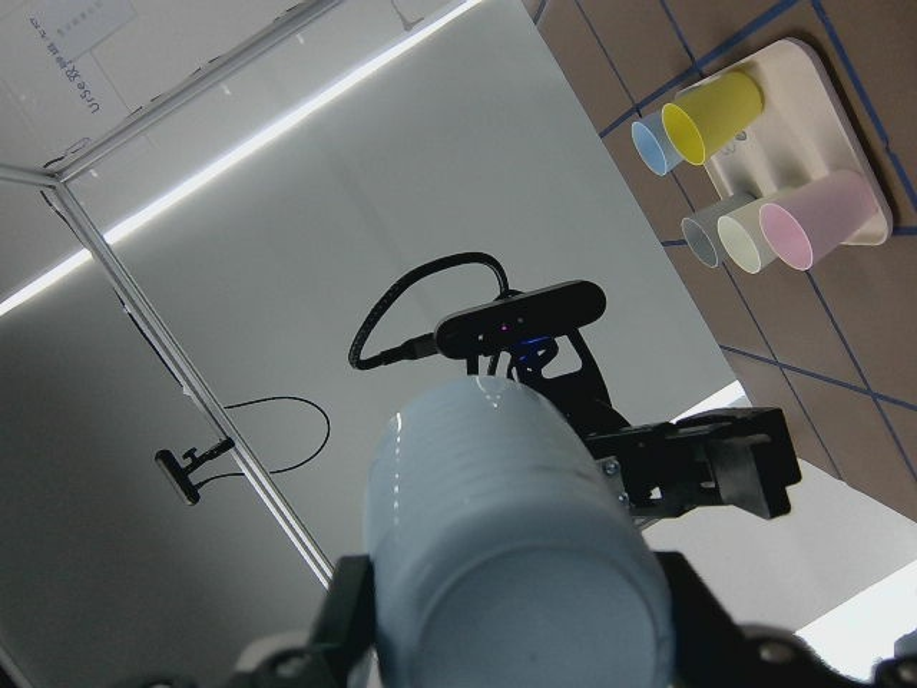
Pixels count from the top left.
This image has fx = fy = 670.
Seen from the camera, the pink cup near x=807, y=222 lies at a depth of 62.4 centimeters.
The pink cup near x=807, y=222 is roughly 6.6 centimeters across.
